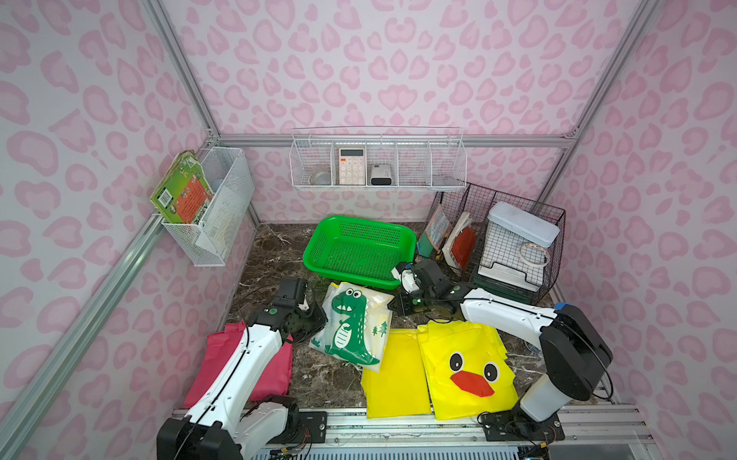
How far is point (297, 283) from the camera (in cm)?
65.1
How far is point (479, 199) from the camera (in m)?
1.039
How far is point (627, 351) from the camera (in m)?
0.810
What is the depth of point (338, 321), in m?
0.823
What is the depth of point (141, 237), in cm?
65.7
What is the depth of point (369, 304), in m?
0.840
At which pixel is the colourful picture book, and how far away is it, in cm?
(438, 228), 110.5 cm
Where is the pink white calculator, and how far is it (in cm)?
(352, 161), 95.4 cm
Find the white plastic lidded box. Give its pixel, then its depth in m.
(515, 241), 0.887 m
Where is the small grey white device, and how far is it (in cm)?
(380, 175), 93.7 cm
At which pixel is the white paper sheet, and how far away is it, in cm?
(219, 229), 83.7 cm
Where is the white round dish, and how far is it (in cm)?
(322, 178), 94.5 cm
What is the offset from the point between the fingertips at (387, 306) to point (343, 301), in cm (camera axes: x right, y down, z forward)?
-13.0, -1.6, 0.5
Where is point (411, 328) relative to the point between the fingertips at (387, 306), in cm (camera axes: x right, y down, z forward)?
8.1, 8.5, 6.7
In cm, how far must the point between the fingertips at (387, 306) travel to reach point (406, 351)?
15.0
